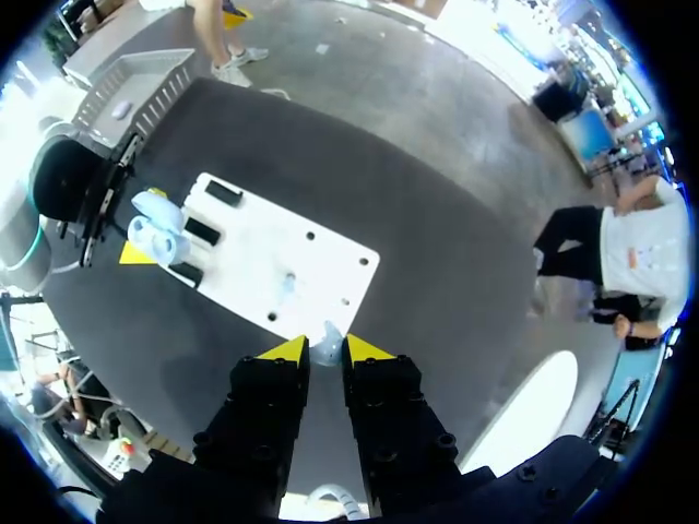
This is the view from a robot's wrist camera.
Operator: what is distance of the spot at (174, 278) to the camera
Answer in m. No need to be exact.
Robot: ~0.28 metres.
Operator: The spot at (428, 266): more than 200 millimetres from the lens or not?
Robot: Yes.
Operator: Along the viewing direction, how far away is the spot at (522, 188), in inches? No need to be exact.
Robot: ~48 inches.
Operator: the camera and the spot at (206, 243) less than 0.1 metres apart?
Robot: No.
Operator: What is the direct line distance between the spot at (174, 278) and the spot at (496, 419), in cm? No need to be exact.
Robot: ~70 centimetres.
